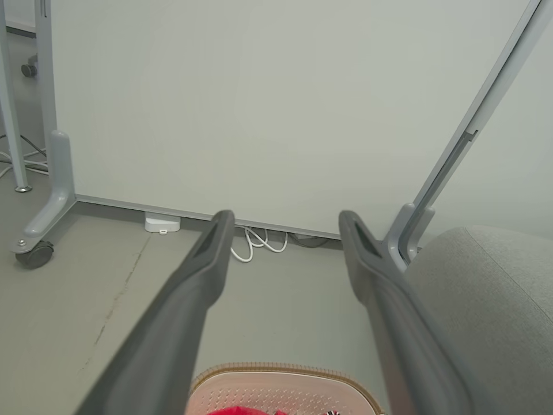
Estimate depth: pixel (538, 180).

The estimated depth of pixel (538, 180) from the camera is 0.834m.

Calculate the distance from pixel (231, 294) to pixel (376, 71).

The segment joining pixel (231, 294) and pixel (376, 71) has a length of 0.636m.

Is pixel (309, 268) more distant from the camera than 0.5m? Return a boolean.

True

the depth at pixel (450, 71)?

Pixel (450, 71) sits 0.636m from the camera.

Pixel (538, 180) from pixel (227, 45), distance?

The distance separating pixel (538, 180) and pixel (227, 45) is roughly 1.024m.

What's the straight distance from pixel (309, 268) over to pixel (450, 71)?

The straight-line distance between pixel (309, 268) and pixel (450, 71) is 0.646m.

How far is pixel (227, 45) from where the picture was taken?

The camera's distance to pixel (227, 45) comes out to 0.579m.

